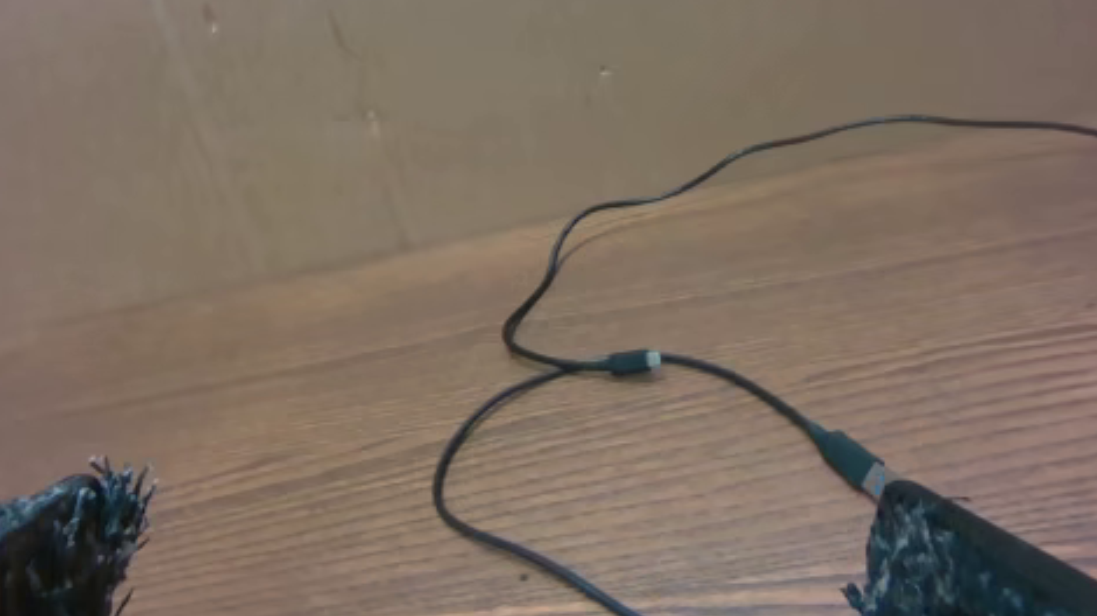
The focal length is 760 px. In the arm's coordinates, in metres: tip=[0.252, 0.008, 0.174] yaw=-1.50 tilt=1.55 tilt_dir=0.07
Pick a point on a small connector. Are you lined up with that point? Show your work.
Small connector: pixel (629, 362)
Where the gripper would land if it went straight down: below the picture
Error right in the picture ≈ 0.024 m
Error up in the picture ≈ 0.278 m
Picture right, in the arm's axes = (cos(yaw), sin(yaw)) = (cos(-1.50), sin(-1.50)) = (0.071, -0.997)
Picture up, in the arm's axes = (-sin(yaw), cos(yaw)) = (0.997, 0.071)
Move = error right · picture right + error up · picture up = 0.024 · (0.071, -0.997) + 0.278 · (0.997, 0.071) = (0.279, -0.004) m
New position = tip + move = (0.252, 0.008) + (0.279, -0.004) = (0.531, 0.004) m
Length of the move = √(0.279² + (-0.004)²) = 0.279 m
Lined up (within 0.02 m)? 0.279 ≥ 0.02, so no
